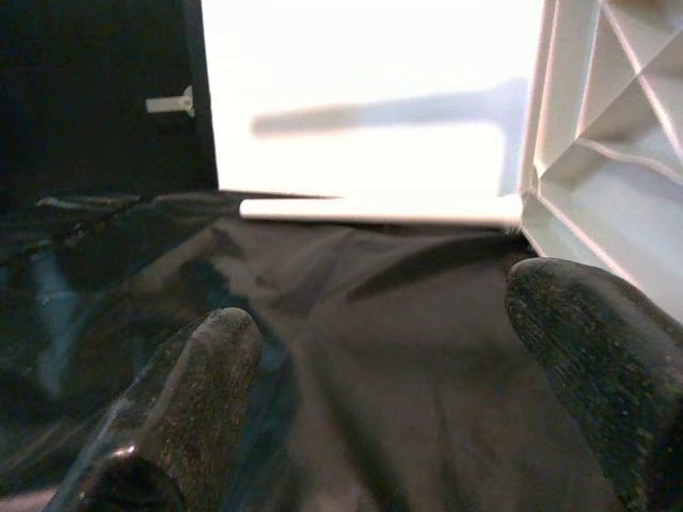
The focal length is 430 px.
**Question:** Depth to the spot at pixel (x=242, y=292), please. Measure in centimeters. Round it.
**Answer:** 46 centimeters.

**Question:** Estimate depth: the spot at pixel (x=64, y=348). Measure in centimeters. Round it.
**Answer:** 33 centimeters.

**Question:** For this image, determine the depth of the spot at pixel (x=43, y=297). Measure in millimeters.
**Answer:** 407 millimeters.

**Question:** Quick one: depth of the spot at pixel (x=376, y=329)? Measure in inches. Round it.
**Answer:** 16 inches.

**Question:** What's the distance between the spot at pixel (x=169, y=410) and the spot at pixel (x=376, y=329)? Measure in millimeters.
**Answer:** 354 millimeters.

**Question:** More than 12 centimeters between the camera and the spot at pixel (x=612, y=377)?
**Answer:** No.

